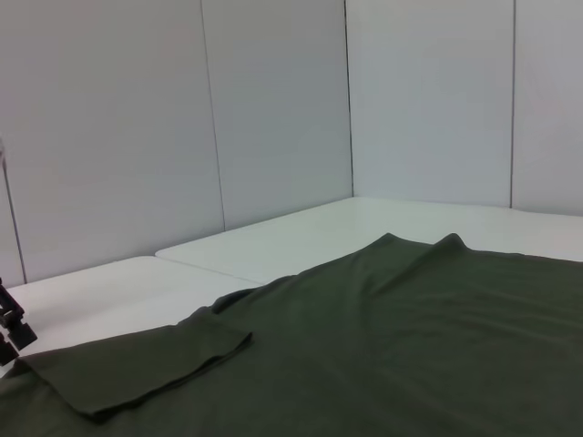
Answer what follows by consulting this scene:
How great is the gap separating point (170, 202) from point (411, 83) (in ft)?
1.92

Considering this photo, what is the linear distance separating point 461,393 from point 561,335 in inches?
6.16

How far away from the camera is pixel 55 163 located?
902 millimetres

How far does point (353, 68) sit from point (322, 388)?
1.01 metres

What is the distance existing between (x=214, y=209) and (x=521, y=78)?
645mm

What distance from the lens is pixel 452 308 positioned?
0.62m

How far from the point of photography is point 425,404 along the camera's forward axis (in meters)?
0.42

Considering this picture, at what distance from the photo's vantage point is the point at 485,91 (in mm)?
1105

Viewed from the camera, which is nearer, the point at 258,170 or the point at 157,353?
the point at 157,353

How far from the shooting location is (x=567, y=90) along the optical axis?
99.3 cm

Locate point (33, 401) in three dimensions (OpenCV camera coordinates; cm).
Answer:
(-22.8, 15.8, 48.2)

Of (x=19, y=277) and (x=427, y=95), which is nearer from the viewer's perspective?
(x=19, y=277)

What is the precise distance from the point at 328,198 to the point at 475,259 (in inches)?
23.68

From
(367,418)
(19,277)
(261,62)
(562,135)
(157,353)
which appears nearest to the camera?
(367,418)

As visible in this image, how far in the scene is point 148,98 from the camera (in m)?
1.00

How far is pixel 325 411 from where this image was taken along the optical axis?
0.43 meters

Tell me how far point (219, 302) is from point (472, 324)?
295mm

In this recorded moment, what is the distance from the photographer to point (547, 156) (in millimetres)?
1042

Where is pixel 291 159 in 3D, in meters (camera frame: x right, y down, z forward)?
(-0.013, -0.138, 1.255)

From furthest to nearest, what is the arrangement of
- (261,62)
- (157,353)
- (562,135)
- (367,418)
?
(261,62) > (562,135) > (157,353) > (367,418)

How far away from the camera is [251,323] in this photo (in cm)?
61.7

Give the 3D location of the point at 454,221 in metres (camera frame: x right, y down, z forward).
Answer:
(0.297, 0.003, 1.047)
